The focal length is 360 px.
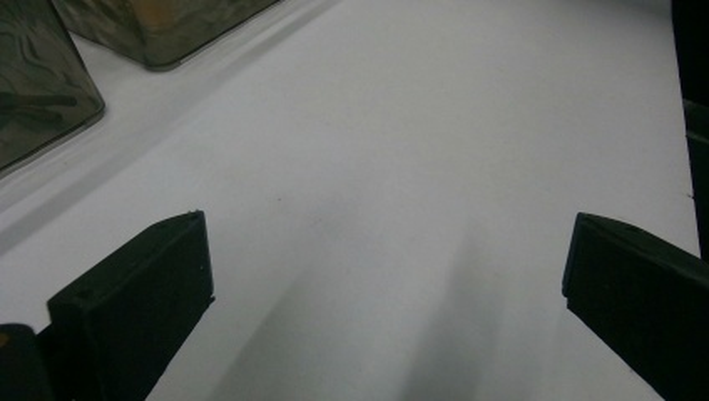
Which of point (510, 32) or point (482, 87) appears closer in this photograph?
point (482, 87)

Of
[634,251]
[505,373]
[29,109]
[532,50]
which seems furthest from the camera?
[532,50]

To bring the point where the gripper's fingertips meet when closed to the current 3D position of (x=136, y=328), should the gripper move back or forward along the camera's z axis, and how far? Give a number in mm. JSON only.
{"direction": "back", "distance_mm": 50}

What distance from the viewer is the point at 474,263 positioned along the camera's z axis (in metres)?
0.137

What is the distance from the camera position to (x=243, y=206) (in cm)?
14.2

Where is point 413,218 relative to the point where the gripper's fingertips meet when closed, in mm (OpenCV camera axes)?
(14, 1, 35)

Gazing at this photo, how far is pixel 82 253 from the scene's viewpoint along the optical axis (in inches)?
4.86

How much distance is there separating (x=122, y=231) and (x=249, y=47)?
0.130 meters

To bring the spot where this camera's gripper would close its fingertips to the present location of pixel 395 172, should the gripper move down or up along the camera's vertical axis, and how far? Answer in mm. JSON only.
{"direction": "up", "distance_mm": 18}

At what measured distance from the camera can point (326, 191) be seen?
15.1 centimetres

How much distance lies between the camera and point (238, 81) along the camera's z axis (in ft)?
0.622

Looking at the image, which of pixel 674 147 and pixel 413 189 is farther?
pixel 674 147

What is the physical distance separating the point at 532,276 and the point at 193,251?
120 mm

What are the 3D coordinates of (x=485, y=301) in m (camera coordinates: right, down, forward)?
(0.047, 0.036, 0.128)

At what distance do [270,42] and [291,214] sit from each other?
12.6cm

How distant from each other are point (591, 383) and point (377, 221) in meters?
0.089

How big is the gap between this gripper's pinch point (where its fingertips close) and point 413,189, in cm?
4.8

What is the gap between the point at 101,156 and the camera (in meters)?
0.150

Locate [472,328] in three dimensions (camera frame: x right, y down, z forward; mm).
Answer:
(40, 44, 122)

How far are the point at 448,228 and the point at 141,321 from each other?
0.113 meters

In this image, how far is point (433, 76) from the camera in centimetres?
21.1

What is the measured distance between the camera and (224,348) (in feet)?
0.360

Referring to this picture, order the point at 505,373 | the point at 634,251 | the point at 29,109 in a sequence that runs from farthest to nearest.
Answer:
the point at 29,109, the point at 505,373, the point at 634,251

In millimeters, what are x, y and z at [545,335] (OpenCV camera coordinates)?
(66, 46, 123)

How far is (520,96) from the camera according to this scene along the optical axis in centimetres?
20.9

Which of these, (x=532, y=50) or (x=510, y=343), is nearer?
(x=510, y=343)
